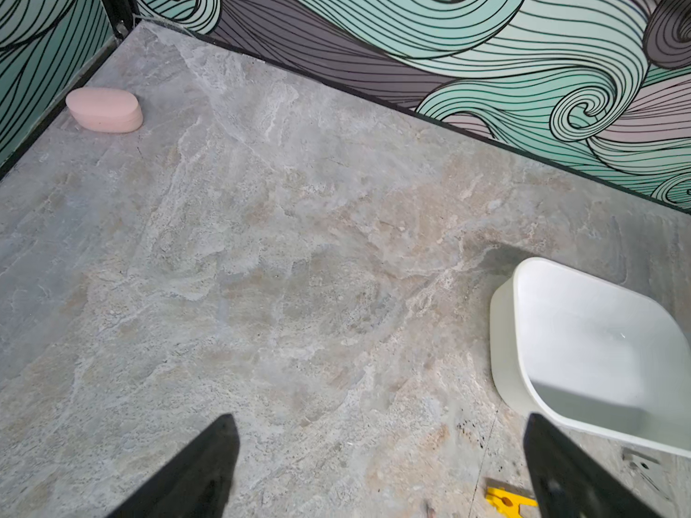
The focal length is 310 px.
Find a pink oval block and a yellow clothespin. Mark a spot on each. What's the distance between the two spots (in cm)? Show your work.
Pink oval block: at (105, 109), depth ≈ 32.3 cm
Yellow clothespin: at (506, 501), depth ≈ 29.2 cm
Gap across the image ≈ 53.9 cm
Depth gap = 32.3 - 29.2 = 3.1 cm
Straight-line distance = √(gap across the image² + depth gap²) = √(53.9² + 3.1²) = 54.0 cm
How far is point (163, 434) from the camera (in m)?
0.243
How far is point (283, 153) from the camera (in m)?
0.401
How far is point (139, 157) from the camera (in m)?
0.339
